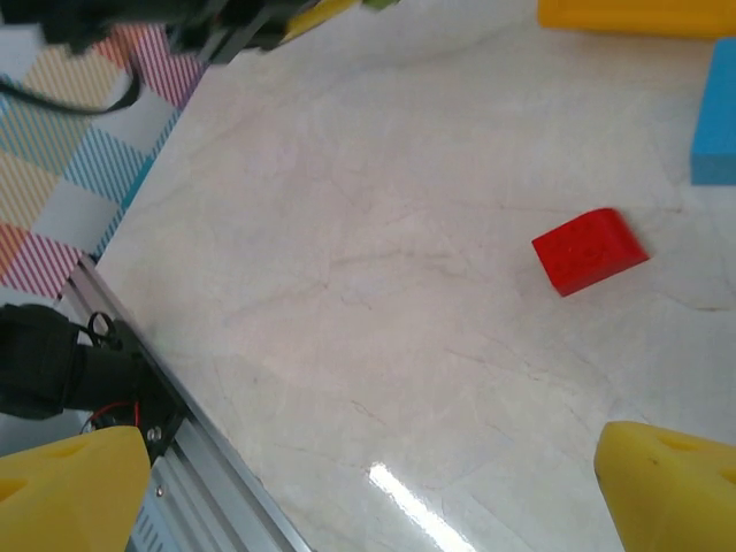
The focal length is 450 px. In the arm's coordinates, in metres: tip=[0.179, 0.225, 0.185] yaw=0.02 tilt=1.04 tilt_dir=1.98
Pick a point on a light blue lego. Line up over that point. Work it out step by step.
Light blue lego: at (714, 144)
Going straight down, the gripper lands at: (561, 476)
Gap right in the image: about 0.101 m
Gap up in the image: about 0.134 m
Image right, in the arm's axes = (cos(yaw), sin(yaw)) = (cos(0.02), sin(0.02)) = (1.000, 0.020)
Image up, in the arm's axes = (-sin(yaw), cos(yaw)) = (-0.020, 1.000)
Move = gap right * image right + gap up * image up = 0.101 * (1.000, 0.020) + 0.134 * (-0.020, 1.000) = (0.098, 0.136) m
Target = tip + move = (0.179, 0.225) + (0.098, 0.136) = (0.277, 0.361) m
Distance to move = sqrt(0.098^2 + 0.136^2) = 0.168 m
Lined up before moving (within 0.02 m)? 0.168 >= 0.02, so no
